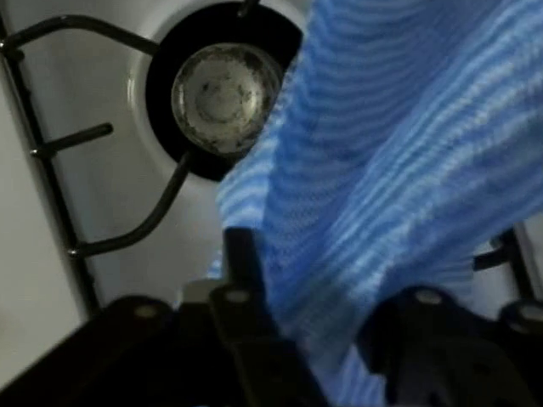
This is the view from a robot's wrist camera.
What's the distance from my viewpoint to the surface at 431,401?
1. 5.7cm
2. 3.0cm
3. 10.9cm
3
How far is the surface at 493,364 from me, looking through this camera?
1. 18.8cm
2. 5.7cm
3. 10.3cm
4. 3.1cm
3
I want to know how far the surface at 155,268 is from the camera.
1. 23.3cm
2. 15.1cm
3. 55.6cm
4. 36.0cm
4
Guess how far the surface at 159,50 is from the lens.
1. 34.3cm
2. 69.6cm
1
Could you tell me how far apart the surface at 25,121 and the surface at 159,50 really are?
1. 36.0cm
2. 4.3cm
3. 17.7cm
4. 8.7cm
4
What is the distance between the camera and the surface at 300,362?
1. 9.9cm
2. 4.6cm
1
